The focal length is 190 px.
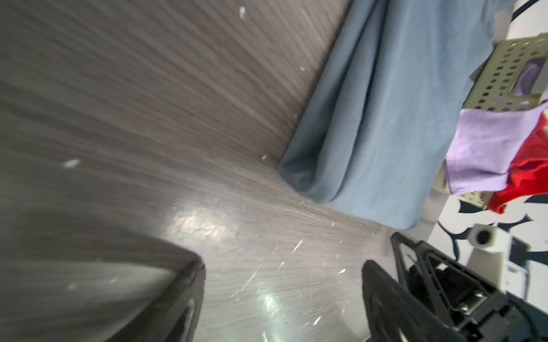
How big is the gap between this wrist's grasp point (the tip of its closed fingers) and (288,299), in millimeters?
89

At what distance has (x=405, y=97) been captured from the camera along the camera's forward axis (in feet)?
0.412

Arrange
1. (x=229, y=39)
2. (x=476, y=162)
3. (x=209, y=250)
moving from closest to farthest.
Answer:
(x=229, y=39), (x=209, y=250), (x=476, y=162)

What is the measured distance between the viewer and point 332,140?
9.9 cm

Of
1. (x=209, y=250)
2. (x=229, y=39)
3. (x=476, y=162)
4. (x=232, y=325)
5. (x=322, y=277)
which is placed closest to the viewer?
(x=229, y=39)

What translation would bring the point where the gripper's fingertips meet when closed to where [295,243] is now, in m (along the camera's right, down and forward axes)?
(0.013, 0.005, 0.050)

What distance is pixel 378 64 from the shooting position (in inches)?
3.98

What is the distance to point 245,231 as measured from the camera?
0.108m

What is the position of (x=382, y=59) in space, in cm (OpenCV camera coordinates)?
(5.3, -5.1, 10.1)

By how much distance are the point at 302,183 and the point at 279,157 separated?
1.9 cm

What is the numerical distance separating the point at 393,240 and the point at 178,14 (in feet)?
1.096

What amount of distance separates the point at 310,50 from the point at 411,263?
12.18 inches

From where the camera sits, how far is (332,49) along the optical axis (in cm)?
10.2

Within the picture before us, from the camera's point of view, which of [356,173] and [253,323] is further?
[253,323]

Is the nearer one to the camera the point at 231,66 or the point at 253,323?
the point at 231,66

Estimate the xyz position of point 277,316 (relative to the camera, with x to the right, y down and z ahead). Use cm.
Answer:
(-0.2, 11.9, 16.0)

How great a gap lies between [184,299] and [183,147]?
0.059 m

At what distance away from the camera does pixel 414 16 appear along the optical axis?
0.361 feet

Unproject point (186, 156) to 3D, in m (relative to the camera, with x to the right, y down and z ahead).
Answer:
(-0.037, -0.003, 0.075)

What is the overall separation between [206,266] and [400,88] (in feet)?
0.487

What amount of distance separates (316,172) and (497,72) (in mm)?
462

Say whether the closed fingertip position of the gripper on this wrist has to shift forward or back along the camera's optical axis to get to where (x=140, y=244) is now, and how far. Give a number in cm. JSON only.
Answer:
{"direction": "back", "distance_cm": 1.9}

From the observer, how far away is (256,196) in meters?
0.104

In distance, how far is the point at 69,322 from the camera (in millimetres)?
69

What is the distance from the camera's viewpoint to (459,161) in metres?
0.376

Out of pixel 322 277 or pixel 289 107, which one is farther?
pixel 322 277

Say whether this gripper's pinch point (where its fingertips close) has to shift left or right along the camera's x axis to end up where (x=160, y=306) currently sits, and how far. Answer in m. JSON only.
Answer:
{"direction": "left", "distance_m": 0.041}
